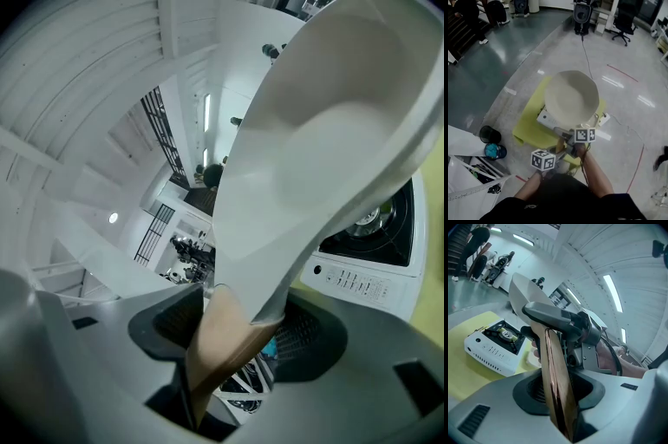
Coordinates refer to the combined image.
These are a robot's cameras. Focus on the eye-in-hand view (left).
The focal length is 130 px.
What is the distance between the camera and the surface at 161,128 (m)? -> Looks like 3.33 m.
What's the camera depth reading for the surface at 136,219 (m)? -> The surface at 136,219 sits about 6.48 m away.
What's the distance from my viewpoint to the surface at 161,107 (m)? -> The camera is 2.51 m from the surface at 161,107.
How far is the surface at 161,128 located from the surface at 136,219 (m)? -> Approximately 4.98 m.
